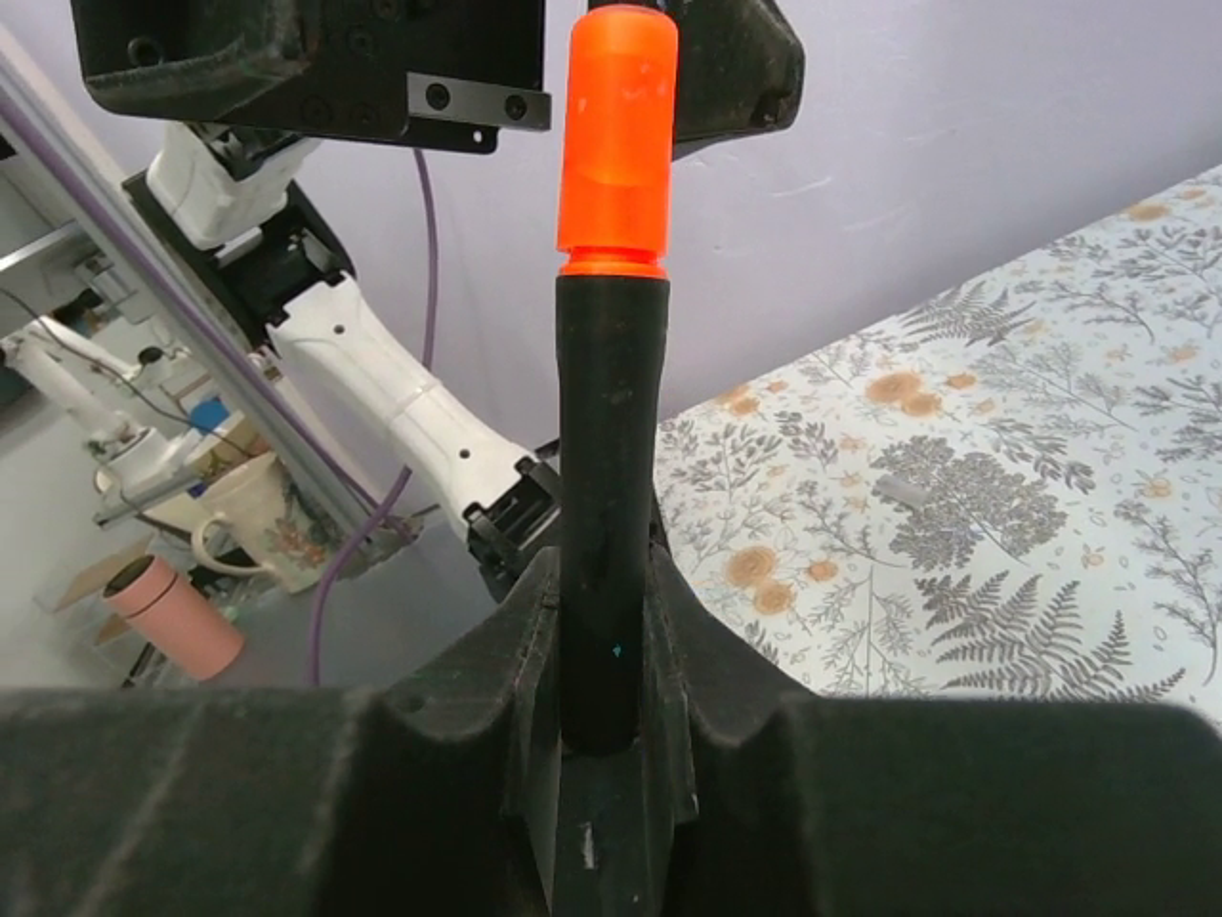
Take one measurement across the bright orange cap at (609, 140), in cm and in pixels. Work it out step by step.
Physical size ≈ 1.5 cm
Opposite edges: (563, 138), (670, 144)
Apparent size = √((670 − 563)² + (144 − 138)²) = 107 px
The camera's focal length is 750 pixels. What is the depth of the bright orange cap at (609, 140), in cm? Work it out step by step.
Distance = focal length × physical size ÷ apparent size = 750 × 1.5 ÷ 107 = 10.5 cm
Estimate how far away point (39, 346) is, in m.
1.138
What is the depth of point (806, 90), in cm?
66.2
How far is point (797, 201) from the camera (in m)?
0.712
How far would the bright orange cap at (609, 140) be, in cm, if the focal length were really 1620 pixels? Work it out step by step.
Distance = focal length × physical size ÷ apparent size = 1620 × 1.5 ÷ 107 = 22.7 cm
